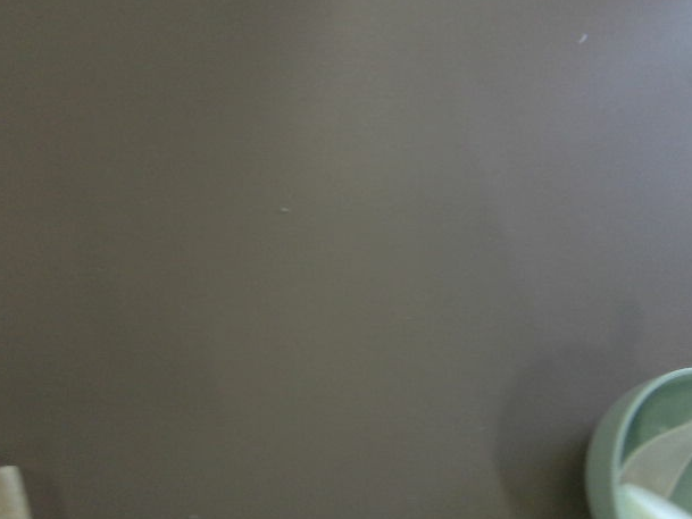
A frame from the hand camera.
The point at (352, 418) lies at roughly 29.2 cm from the camera.
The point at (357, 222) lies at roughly 32.5 cm from the camera.
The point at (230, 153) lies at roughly 31.9 cm from the camera.
